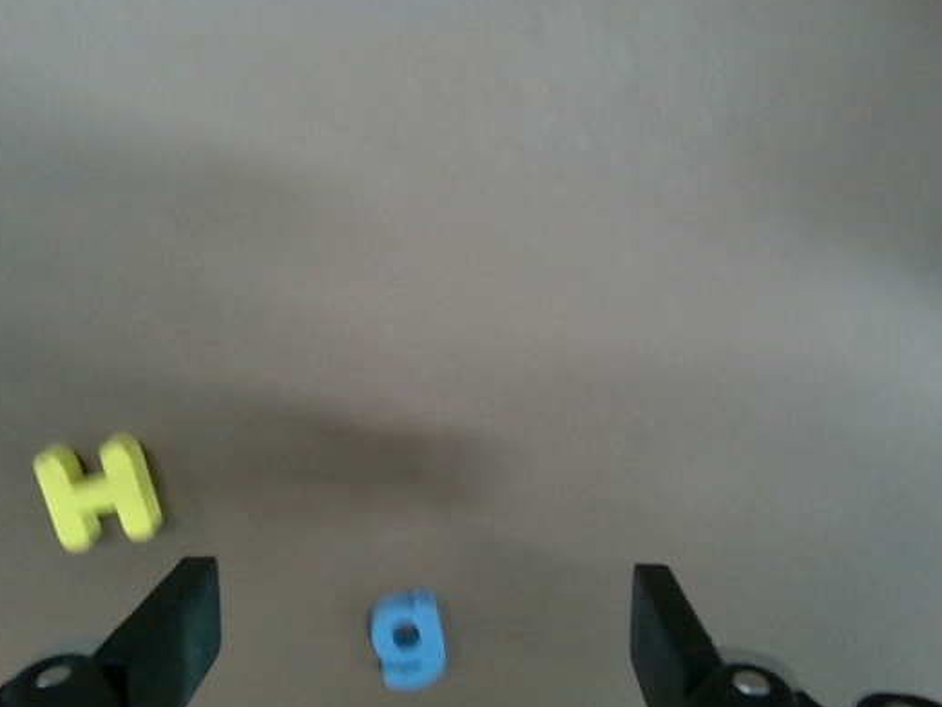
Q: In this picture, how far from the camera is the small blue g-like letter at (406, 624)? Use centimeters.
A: 24.3
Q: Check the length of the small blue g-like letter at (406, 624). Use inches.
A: 1.3
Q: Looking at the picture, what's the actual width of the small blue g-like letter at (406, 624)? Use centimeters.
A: 2.3
